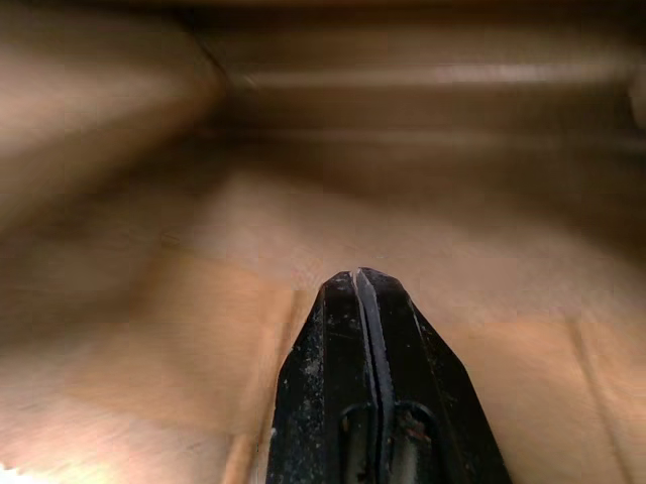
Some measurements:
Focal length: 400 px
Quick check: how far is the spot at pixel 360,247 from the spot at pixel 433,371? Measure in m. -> 0.06
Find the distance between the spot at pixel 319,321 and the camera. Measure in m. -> 0.07
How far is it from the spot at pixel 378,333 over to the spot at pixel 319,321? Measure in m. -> 0.01
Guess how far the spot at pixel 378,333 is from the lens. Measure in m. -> 0.07
